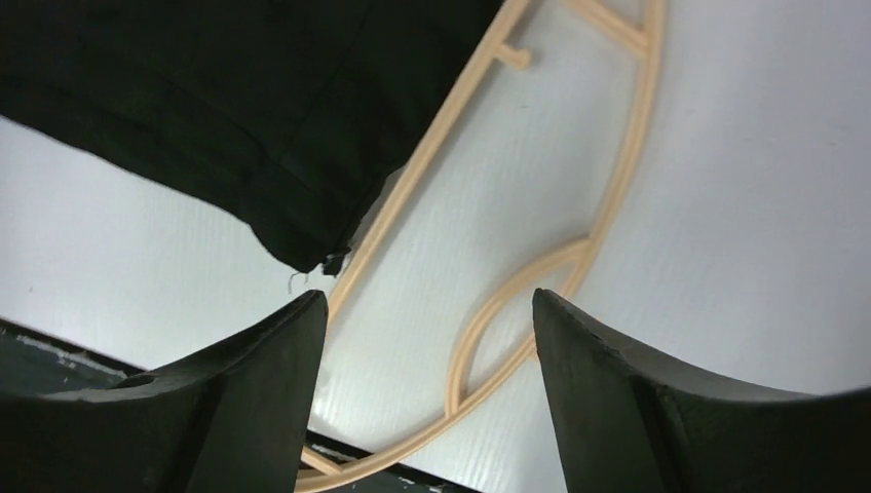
Question: How much farther forward along the tool axis is the plain black garment at pixel 261,102 than the fingertips in centimeters?
Answer: 11.7

Question: Is the plain black garment at pixel 261,102 on the gripper's right or left side?
Answer: left

